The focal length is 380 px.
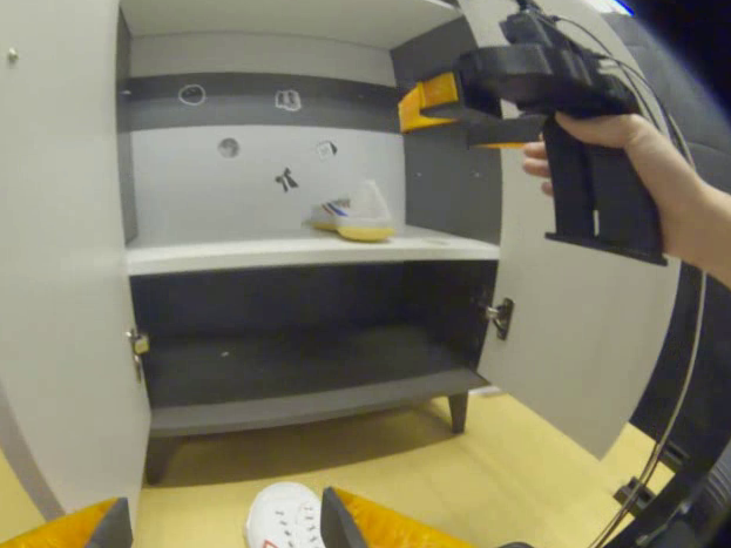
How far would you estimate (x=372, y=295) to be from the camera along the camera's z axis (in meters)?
0.752

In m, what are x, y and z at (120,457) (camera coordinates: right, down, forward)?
(-0.176, 0.160, 0.207)

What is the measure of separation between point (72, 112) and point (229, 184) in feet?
1.376

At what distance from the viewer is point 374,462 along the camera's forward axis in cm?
49.0

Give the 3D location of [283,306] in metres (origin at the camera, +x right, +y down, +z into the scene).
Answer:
(-0.148, 0.067, 0.664)

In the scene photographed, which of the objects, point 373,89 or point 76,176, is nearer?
point 76,176

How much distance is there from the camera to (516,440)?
1.880ft

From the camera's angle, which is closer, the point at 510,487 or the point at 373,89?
the point at 510,487

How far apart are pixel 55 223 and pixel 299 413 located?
0.352 m

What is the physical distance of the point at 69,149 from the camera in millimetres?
165

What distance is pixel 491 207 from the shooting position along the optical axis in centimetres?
54.7

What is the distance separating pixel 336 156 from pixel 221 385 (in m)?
0.488

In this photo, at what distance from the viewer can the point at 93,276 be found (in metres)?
0.206

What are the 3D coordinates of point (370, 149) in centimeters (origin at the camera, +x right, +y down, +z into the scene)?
(2.5, -26.9, 69.5)

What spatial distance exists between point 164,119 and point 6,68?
1.646 ft

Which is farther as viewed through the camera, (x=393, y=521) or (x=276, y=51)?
(x=276, y=51)

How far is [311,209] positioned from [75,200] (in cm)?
49.2

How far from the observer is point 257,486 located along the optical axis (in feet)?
1.321

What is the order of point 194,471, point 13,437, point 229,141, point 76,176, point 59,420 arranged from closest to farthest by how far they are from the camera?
point 13,437 < point 59,420 < point 76,176 < point 194,471 < point 229,141

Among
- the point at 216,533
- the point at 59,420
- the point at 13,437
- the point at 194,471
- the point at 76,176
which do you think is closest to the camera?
the point at 13,437

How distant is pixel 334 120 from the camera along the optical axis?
651mm

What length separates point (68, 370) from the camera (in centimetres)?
14.4

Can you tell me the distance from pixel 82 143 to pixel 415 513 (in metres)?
0.564
